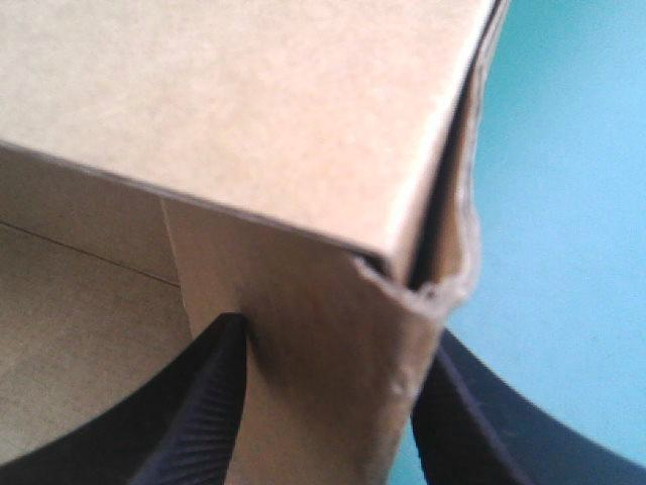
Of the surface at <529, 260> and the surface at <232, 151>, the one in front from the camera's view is the surface at <232, 151>.
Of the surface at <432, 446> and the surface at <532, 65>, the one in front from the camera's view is the surface at <432, 446>.
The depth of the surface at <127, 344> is 24 centimeters.
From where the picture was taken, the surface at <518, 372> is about 24 centimeters away.
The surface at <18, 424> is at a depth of 23 centimeters.
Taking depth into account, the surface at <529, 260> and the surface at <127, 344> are 21 centimeters apart.
